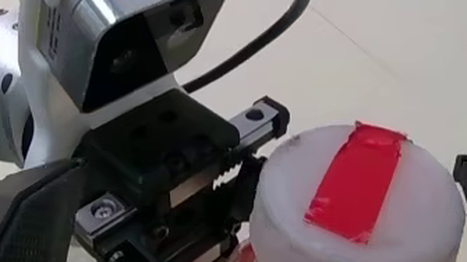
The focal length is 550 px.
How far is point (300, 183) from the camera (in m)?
0.102
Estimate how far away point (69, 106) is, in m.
0.166
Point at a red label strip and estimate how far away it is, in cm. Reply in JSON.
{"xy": [345, 206], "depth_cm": 9.7}
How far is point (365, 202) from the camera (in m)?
0.097
